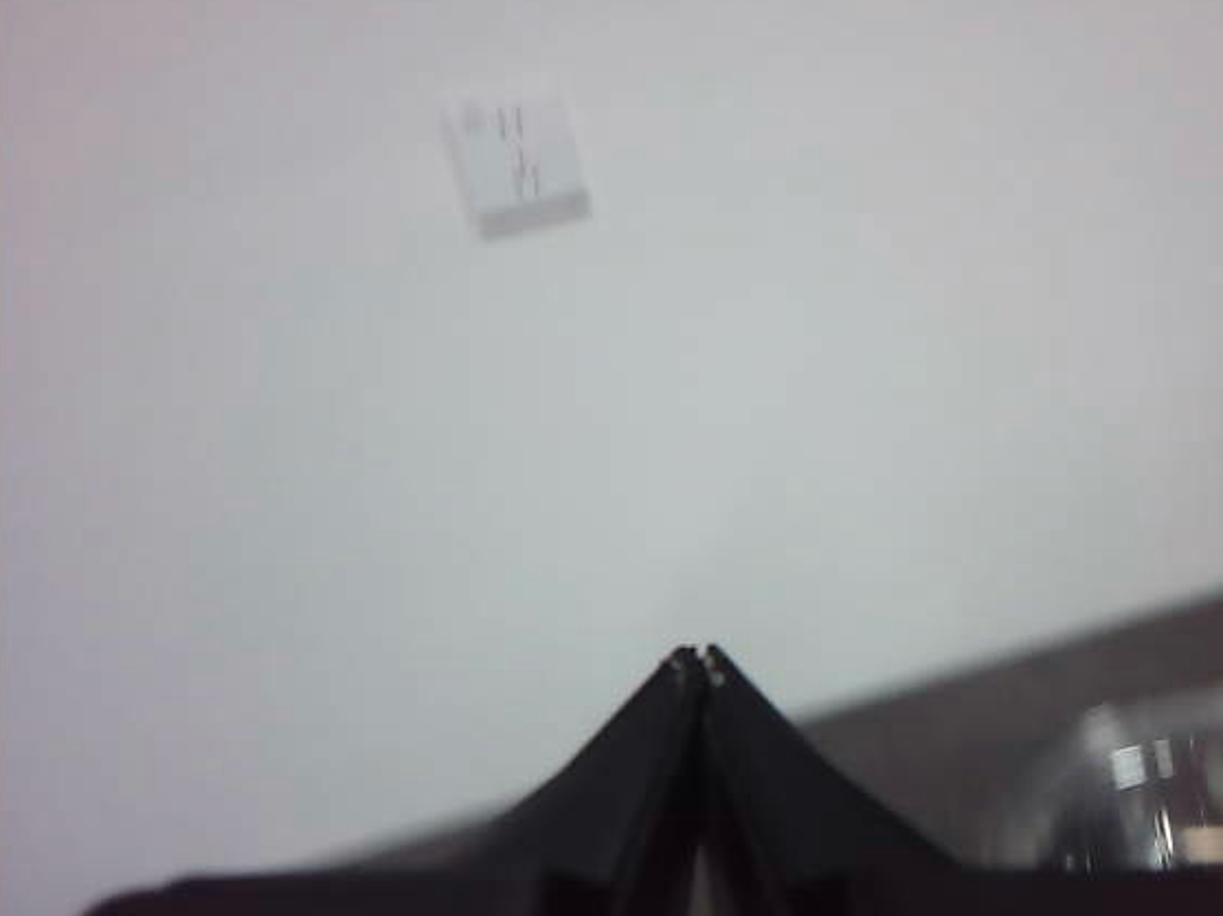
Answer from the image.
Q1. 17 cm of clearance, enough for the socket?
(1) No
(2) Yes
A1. 2

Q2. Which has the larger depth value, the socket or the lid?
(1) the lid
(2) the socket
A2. 2

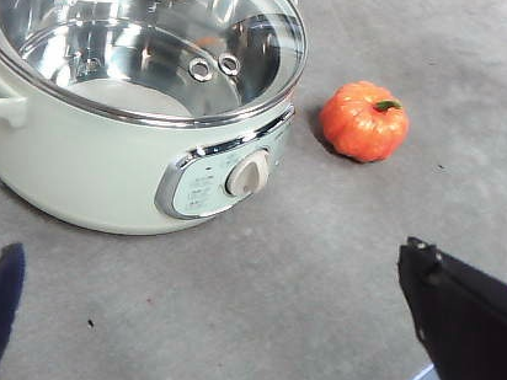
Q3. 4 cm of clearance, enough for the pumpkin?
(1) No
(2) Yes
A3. 1

